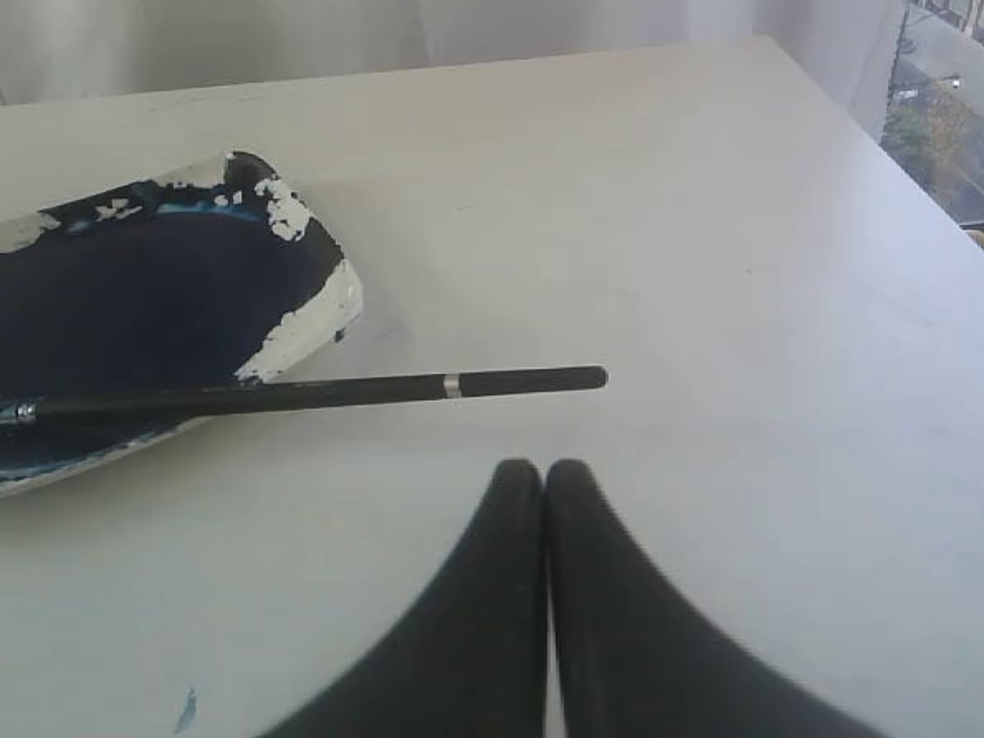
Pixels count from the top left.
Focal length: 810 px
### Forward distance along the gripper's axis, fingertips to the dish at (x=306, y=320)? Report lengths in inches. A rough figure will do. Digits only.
11

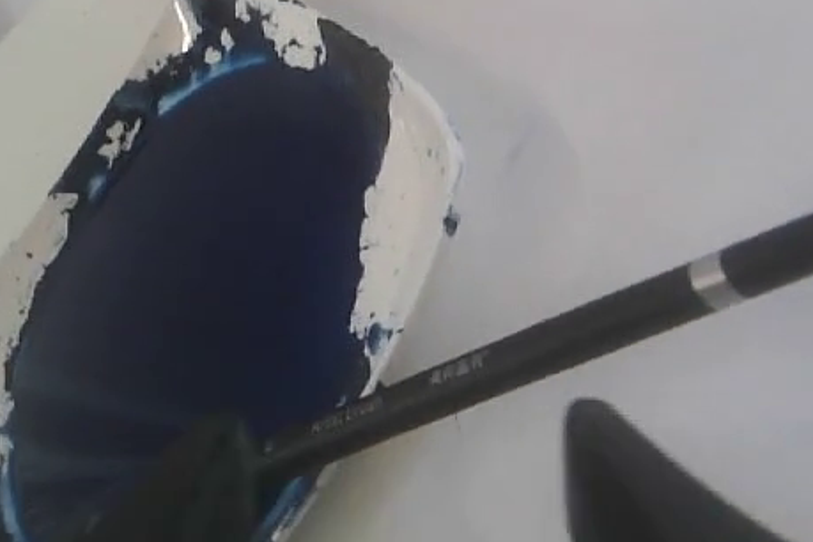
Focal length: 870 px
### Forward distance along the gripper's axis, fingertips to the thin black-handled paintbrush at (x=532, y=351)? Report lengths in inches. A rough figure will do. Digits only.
2

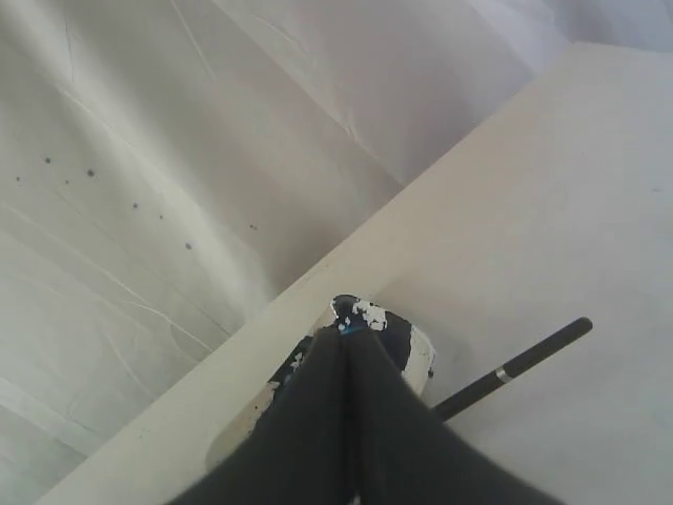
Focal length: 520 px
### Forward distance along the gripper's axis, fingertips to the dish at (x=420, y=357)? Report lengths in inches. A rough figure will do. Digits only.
10

